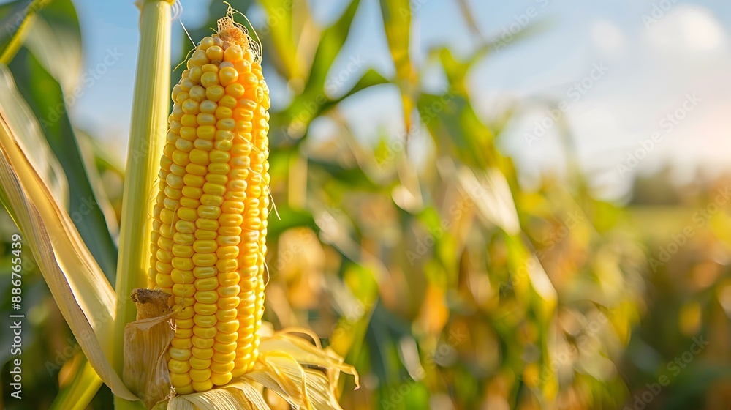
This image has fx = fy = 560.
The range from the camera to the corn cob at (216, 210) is 259 mm.
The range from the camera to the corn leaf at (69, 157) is 328 mm.
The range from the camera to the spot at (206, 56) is 262 mm.
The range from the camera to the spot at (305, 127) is 481 mm.
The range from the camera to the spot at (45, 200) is 276 mm.
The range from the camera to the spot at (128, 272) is 276 mm.
